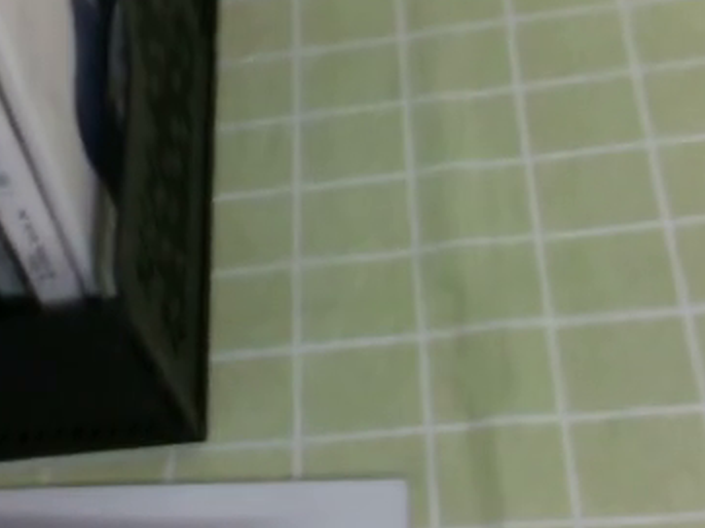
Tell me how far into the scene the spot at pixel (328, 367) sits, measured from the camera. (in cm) about 46 centimetres
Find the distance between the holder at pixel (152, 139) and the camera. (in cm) about 43 centimetres
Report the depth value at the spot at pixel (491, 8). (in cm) about 56 centimetres
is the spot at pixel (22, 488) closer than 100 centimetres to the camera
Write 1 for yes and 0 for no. 1
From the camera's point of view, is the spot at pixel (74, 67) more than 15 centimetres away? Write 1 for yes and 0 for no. 1
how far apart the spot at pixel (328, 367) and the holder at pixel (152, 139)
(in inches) about 4 inches
